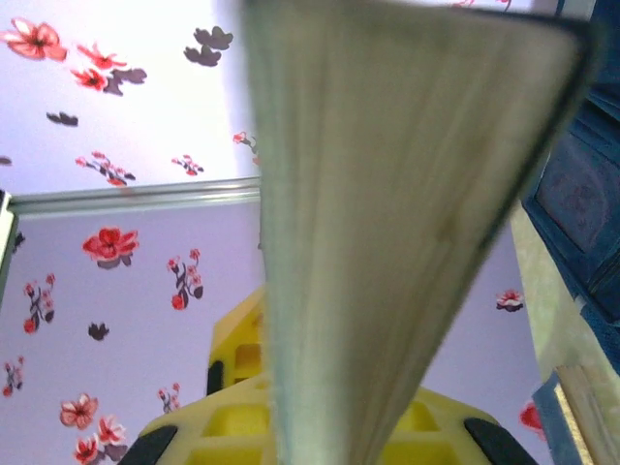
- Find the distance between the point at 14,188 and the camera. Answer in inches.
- Roughly 28.5 inches.
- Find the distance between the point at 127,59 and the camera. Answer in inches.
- Roughly 17.5 inches.
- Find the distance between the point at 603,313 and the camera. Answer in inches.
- Roughly 11.4 inches.
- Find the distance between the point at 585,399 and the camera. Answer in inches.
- Roughly 15.3 inches.
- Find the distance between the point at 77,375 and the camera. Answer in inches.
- Roughly 25.7 inches.
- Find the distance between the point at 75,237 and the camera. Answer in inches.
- Roughly 29.1 inches.
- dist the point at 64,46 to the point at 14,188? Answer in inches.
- The distance is about 17.3 inches.
